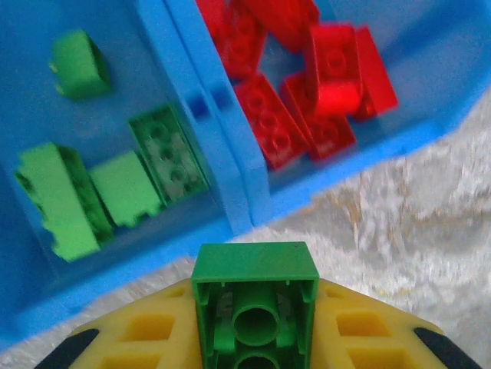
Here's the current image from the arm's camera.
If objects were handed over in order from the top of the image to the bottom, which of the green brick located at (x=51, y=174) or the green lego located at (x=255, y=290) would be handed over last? The green lego
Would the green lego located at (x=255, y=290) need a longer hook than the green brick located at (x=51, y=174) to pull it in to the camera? No
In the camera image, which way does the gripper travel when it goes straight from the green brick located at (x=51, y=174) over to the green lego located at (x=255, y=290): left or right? Right
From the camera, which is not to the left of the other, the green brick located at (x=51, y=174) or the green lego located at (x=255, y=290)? The green lego
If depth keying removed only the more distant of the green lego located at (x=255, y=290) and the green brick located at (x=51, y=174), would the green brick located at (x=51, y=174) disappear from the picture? Yes
